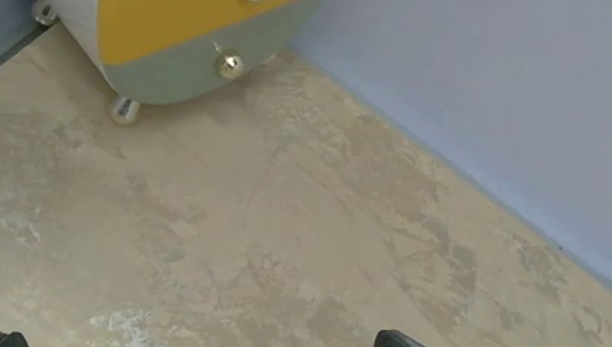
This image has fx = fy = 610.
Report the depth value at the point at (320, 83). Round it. 63 centimeters
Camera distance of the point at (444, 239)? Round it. 59 centimeters
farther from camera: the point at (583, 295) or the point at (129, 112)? the point at (583, 295)
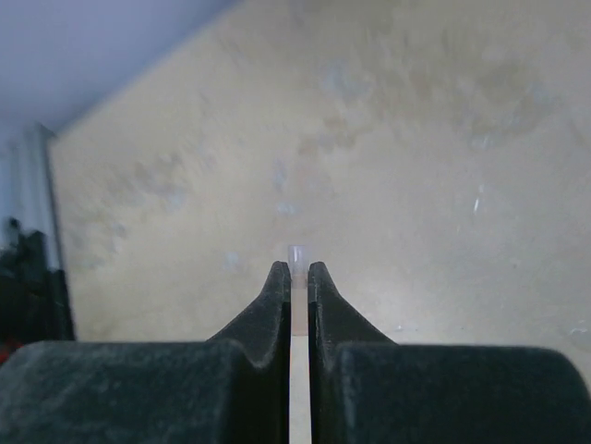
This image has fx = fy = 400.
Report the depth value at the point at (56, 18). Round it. 51 centimeters
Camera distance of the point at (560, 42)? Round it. 33 centimeters
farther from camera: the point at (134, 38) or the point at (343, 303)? the point at (134, 38)
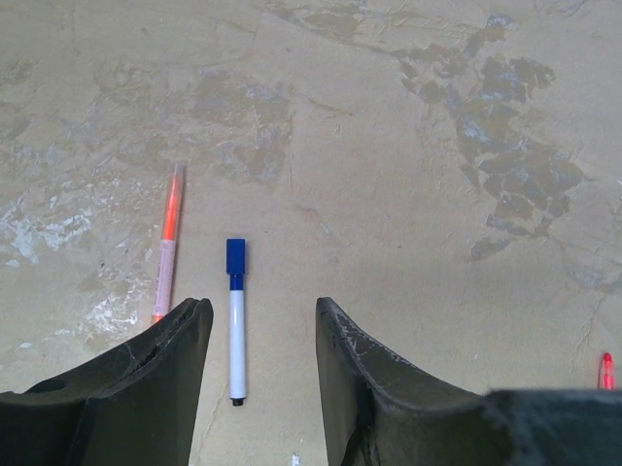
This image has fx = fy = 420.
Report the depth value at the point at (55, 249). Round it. 26 centimeters
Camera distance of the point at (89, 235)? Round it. 26 centimeters
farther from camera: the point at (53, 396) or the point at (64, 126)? the point at (64, 126)
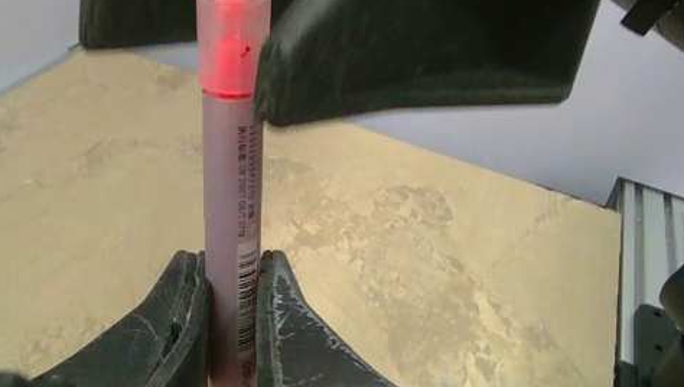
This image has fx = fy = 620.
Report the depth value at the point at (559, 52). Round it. 13 centimeters
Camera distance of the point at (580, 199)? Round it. 77 centimeters
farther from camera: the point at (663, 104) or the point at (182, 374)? the point at (663, 104)
